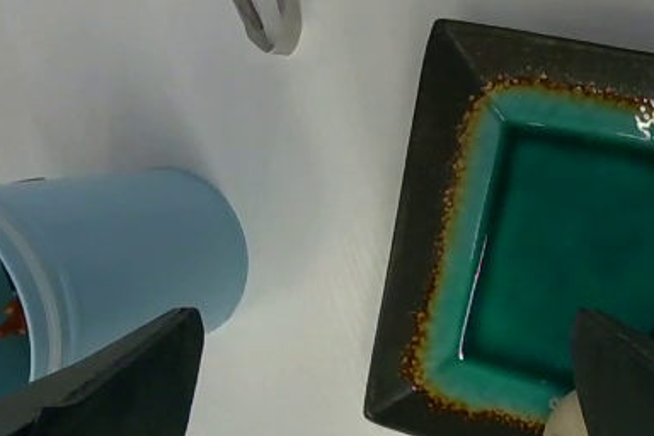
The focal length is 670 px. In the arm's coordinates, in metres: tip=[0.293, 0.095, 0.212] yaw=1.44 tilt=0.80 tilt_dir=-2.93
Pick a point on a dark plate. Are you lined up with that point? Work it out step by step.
Dark plate: at (648, 189)
Going straight down, the gripper lands at: (516, 230)
Offset right in the picture ≈ 0.060 m
Offset up in the picture ≈ 0.021 m
Picture right, in the arm's axes = (cos(yaw), sin(yaw)) = (cos(1.44), sin(1.44)) = (0.130, 0.991)
Picture up, in the arm's axes = (-sin(yaw), cos(yaw)) = (-0.991, 0.130)
Move = offset right × picture right + offset up × picture up = 0.060 × (0.130, 0.991) + 0.021 × (-0.991, 0.130) = (-0.013, 0.062) m
Target = tip + move = (0.293, 0.095) + (-0.013, 0.062) = (0.280, 0.157) m
Length of the move = √((-0.013)² + 0.062²) = 0.063 m
Lined up (within 0.02 m)? 0.063 ≥ 0.02, so no
